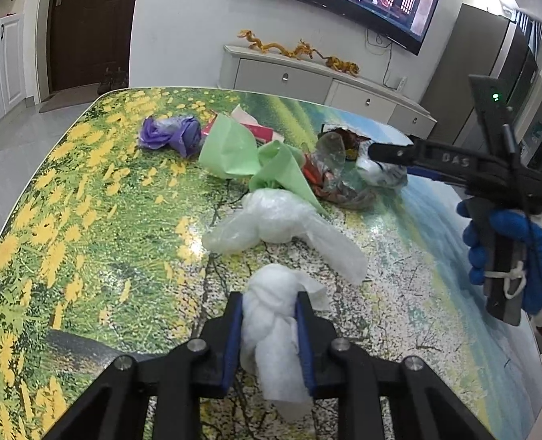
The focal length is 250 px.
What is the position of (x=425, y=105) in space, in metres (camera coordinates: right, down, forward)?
(1.468, -1.113, 1.820)

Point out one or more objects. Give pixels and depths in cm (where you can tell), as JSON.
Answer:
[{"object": "purple bag", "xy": [171, 135], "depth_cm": 20.4}, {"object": "crumpled white tissue wad", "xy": [273, 325], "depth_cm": 10.1}, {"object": "picture-printed table", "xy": [73, 225], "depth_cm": 13.5}, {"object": "clear plastic bag", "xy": [273, 225]}]

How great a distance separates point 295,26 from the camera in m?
1.212

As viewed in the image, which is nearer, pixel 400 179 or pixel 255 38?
pixel 400 179

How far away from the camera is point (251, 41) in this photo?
45.81 inches

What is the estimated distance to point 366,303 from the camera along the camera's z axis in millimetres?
151

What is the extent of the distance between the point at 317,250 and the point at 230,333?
0.288 feet

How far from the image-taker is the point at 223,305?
12.9cm

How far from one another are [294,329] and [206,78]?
5.458 feet

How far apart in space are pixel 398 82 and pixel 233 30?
142.2cm

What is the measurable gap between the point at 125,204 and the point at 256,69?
4.246 ft

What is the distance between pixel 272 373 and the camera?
86 mm

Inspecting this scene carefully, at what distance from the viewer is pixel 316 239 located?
153 millimetres

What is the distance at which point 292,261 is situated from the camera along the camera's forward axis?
161mm

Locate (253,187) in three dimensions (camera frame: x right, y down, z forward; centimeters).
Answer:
(-1.2, -2.2, 16.8)

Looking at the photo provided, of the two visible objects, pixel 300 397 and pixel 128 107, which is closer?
pixel 300 397

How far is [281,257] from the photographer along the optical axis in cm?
16.1

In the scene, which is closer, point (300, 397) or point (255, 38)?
point (300, 397)
